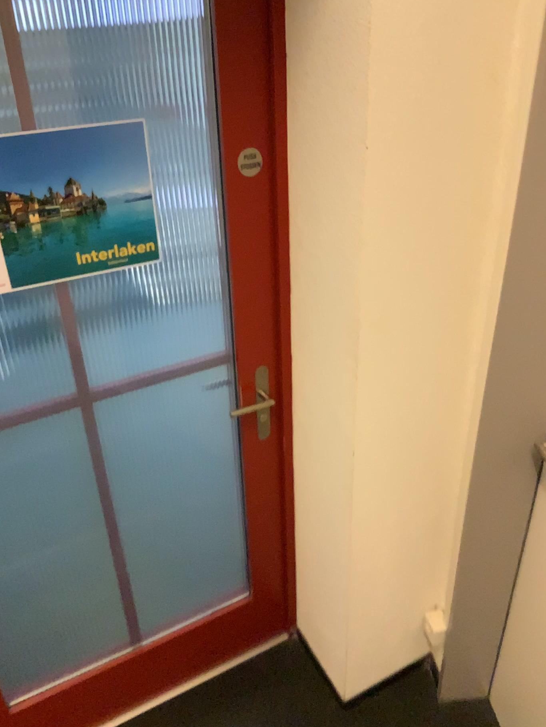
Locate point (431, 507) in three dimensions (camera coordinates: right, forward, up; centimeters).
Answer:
(42, 174, -39)

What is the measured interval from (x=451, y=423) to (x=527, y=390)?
249 millimetres

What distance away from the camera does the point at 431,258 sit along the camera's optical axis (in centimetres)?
133

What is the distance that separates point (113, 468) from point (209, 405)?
0.29 metres

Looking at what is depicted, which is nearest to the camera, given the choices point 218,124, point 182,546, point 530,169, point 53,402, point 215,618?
point 530,169

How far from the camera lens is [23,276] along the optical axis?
1.28m

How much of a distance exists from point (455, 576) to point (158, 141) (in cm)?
133

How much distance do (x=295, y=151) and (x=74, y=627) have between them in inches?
72.2

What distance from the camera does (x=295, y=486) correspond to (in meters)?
1.84

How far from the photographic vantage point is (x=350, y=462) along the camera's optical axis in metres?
1.54

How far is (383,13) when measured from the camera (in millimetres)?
1034

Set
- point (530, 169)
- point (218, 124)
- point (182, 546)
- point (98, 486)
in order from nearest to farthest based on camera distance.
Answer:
point (530, 169)
point (218, 124)
point (98, 486)
point (182, 546)

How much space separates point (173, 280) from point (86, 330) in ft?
1.40

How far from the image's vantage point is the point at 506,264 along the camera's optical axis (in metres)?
1.28

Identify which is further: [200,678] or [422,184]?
[200,678]

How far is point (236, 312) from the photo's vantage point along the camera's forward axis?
1545 mm

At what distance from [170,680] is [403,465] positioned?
3.51ft

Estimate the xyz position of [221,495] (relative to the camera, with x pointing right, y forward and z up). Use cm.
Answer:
(-15, 186, -38)

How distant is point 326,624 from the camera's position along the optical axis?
6.34 feet

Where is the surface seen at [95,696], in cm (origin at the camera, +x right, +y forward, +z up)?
(-52, 190, -97)

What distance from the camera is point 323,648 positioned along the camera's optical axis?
200 cm

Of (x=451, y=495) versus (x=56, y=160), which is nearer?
(x=56, y=160)
